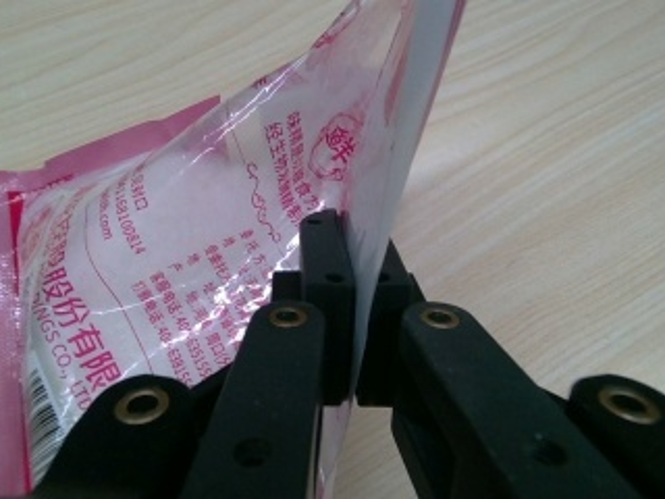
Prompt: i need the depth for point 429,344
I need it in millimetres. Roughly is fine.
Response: 70

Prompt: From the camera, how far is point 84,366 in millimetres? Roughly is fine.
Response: 136

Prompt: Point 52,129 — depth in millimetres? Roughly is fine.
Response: 192

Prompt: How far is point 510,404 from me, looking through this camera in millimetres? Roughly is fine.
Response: 58

